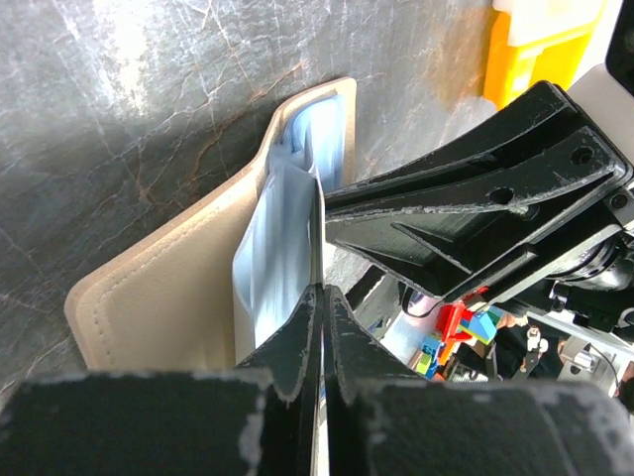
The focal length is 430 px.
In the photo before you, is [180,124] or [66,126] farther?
[180,124]

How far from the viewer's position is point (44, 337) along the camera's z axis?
4.39 inches

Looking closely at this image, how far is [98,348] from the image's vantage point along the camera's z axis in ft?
0.381

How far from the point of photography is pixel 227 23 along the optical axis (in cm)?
12.4

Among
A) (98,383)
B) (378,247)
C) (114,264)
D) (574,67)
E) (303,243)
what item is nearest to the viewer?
(98,383)

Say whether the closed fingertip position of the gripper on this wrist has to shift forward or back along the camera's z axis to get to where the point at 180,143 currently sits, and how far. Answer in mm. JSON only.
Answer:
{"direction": "back", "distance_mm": 23}

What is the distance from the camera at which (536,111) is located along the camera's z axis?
184mm

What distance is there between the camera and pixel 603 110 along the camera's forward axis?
18.6cm

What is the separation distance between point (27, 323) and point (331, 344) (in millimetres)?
75

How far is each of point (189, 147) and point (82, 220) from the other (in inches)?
1.47

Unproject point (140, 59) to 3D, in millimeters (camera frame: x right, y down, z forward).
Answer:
(-43, -43, 105)

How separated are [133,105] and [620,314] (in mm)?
298

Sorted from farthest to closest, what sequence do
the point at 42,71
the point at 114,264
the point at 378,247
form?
1. the point at 378,247
2. the point at 114,264
3. the point at 42,71

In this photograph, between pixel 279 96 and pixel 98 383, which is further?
pixel 279 96

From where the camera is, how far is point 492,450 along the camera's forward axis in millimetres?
30

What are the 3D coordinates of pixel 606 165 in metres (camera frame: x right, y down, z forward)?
(0.109, -0.027, 0.157)

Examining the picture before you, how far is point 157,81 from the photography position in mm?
111

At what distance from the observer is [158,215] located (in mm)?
130

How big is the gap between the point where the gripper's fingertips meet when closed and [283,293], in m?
0.020

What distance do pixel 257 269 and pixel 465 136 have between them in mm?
115

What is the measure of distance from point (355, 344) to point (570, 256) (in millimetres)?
144

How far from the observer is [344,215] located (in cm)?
18.3

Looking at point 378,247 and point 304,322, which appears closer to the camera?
point 304,322

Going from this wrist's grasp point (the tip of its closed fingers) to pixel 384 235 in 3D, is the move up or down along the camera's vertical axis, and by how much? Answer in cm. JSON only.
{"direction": "up", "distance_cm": 2.0}

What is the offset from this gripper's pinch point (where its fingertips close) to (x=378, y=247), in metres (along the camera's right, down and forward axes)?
(0.027, -0.015, 0.052)

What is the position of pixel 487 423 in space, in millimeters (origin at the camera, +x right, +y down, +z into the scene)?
(13, 14, 31)

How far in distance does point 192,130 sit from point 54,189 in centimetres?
4.2
